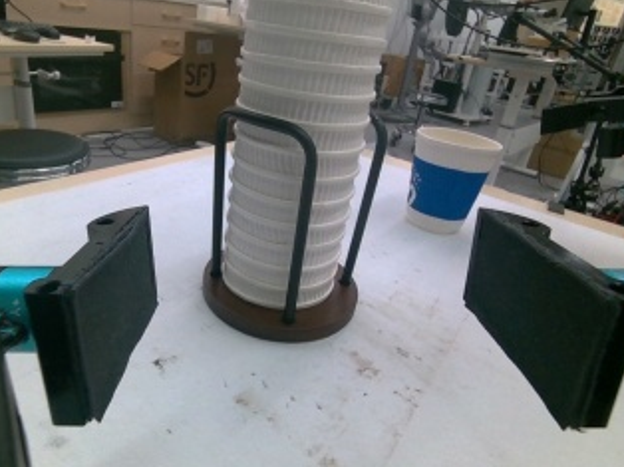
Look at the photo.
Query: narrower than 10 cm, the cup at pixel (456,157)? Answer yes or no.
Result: Yes
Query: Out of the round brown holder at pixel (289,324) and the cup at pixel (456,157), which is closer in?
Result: round brown holder
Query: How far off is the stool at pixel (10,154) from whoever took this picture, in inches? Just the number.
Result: 41.8
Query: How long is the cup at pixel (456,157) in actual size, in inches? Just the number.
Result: 4.2
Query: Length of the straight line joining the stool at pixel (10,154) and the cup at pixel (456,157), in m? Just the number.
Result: 1.061
